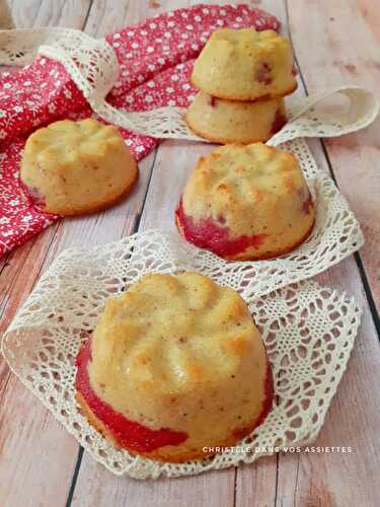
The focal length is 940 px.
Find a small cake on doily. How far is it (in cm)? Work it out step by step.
Pixel: (175, 369)
Edge pixels: (76, 383), (264, 355)
Size in the image = sqrt((264 - 76)**2 + (383 - 355)**2) = 190 px
True size ~ 7.2 cm
Distance from the camera = focal length * true size / size in the image = 940 * 7.2 / 190 = 35.6 cm
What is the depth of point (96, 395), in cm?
36.0
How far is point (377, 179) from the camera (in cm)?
50.6
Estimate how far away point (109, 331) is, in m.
0.36
